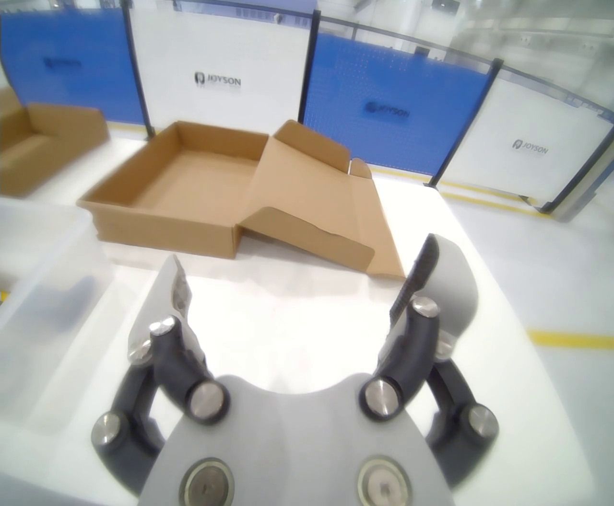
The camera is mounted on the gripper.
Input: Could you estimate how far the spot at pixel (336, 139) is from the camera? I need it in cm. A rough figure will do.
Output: approx. 225 cm
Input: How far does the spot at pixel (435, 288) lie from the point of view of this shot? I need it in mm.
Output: approx. 75 mm
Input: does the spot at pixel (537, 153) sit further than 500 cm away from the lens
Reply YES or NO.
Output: NO
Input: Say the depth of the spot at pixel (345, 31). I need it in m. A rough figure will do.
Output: approx. 1.69 m
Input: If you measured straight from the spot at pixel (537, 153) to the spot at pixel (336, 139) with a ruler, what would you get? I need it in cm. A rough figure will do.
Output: approx. 210 cm
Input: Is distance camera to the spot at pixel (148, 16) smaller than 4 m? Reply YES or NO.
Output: YES
